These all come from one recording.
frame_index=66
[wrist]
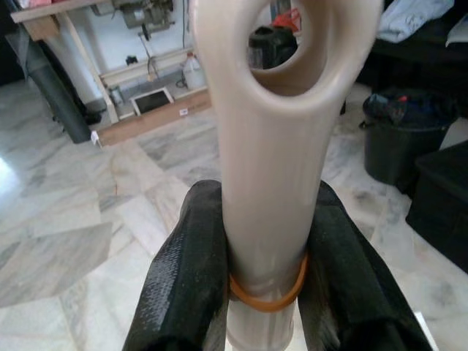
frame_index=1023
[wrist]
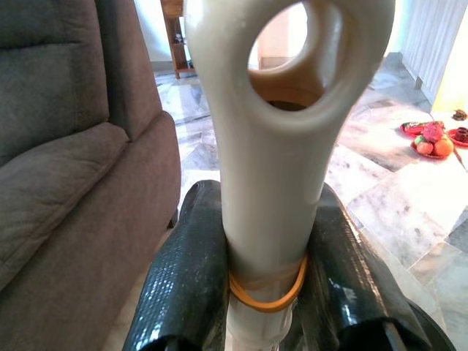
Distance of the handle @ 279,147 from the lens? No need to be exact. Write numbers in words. Seven centimetres
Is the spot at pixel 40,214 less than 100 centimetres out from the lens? Yes
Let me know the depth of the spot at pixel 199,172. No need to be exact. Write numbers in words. One hundred forty centimetres
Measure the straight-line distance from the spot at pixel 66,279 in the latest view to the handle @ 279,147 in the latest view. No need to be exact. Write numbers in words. Fifty-nine centimetres
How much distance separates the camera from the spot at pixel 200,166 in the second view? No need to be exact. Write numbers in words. One hundred forty-four centimetres
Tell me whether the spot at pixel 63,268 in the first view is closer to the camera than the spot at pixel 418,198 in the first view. No
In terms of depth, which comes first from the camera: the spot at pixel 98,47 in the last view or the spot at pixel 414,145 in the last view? The spot at pixel 98,47 in the last view
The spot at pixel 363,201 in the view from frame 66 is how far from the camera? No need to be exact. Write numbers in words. One hundred five centimetres
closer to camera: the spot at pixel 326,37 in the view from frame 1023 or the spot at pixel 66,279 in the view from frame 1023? The spot at pixel 326,37 in the view from frame 1023
